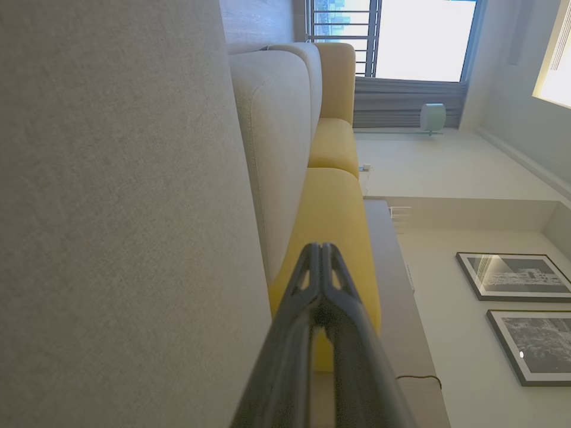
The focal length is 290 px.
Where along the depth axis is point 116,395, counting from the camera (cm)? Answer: ~18 cm
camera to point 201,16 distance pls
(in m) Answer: ~0.30 m
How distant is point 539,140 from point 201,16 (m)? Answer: ~3.31 m
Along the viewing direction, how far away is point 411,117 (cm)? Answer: ~356 cm
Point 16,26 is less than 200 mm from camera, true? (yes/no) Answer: yes
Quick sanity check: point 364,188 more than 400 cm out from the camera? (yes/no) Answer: no
